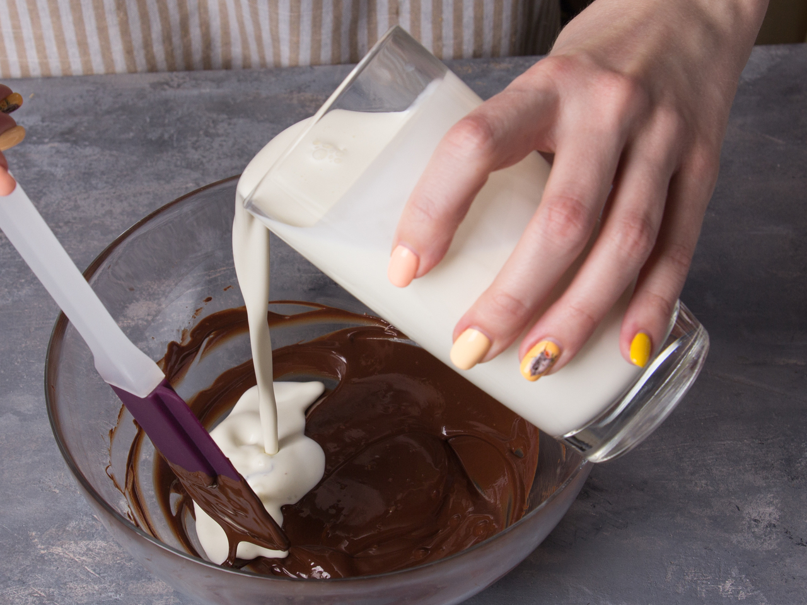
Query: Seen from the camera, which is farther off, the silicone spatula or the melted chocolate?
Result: the melted chocolate
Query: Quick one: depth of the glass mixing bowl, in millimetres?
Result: 458 millimeters
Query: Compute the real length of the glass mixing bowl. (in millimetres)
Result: 182 millimeters
